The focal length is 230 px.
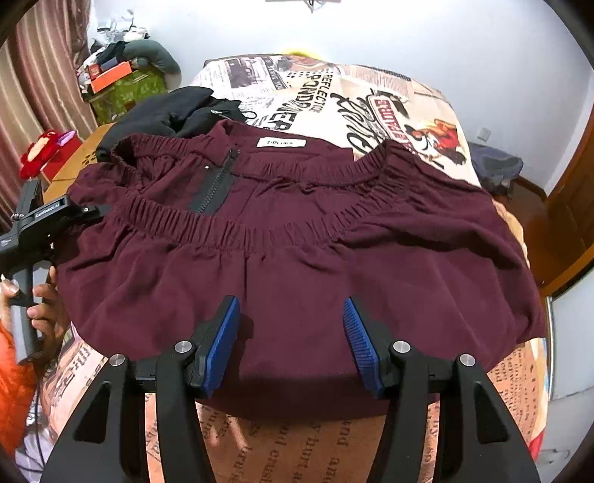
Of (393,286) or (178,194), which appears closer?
(393,286)

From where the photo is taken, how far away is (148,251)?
0.155m

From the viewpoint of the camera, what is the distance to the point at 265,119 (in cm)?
34.4

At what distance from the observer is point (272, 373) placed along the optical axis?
0.337 feet

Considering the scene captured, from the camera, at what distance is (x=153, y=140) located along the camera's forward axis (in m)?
0.229

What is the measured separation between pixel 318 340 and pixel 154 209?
0.169m

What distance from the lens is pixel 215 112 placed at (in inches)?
12.04

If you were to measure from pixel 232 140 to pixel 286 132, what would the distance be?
0.088 m

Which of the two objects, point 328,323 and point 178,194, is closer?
point 328,323

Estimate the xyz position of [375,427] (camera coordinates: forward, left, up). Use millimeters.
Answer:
(93, -44, -101)

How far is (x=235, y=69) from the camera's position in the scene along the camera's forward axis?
491 millimetres

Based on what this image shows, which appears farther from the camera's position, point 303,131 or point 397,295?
point 303,131

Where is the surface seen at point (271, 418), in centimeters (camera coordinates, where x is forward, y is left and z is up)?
(10.0, 1.3, -9.6)

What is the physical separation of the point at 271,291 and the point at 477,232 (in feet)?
0.511

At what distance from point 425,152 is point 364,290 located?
0.388 metres

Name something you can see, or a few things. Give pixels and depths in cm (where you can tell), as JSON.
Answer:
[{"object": "dark bag", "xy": [494, 168]}, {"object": "black garment", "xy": [171, 111]}, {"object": "wooden board", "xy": [78, 160]}, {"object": "newspaper-print sheet", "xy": [372, 99], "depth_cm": 46.5}, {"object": "large maroon garment", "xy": [297, 259], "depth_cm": 16.8}]

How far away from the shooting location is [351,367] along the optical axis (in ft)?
0.340

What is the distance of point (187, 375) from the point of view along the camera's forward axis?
0.199 feet
